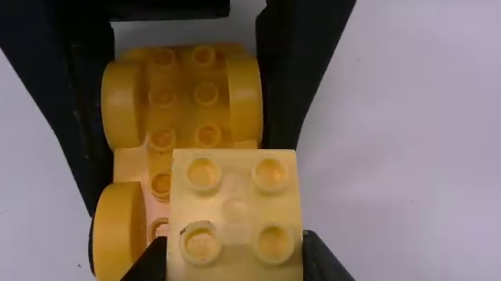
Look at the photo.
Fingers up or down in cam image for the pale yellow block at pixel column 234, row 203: up
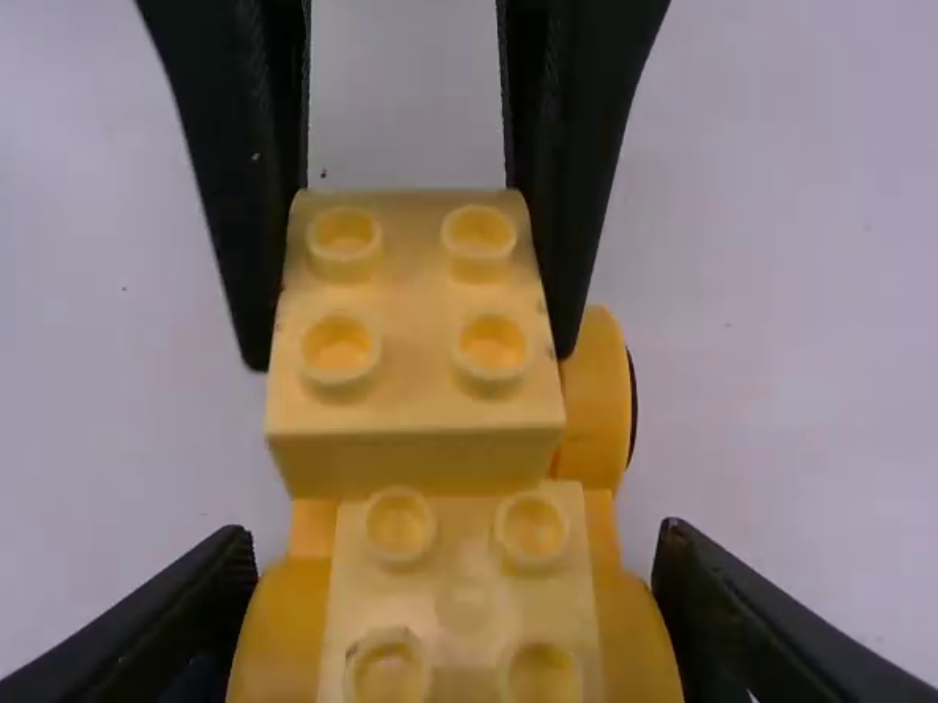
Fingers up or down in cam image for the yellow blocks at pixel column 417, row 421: up
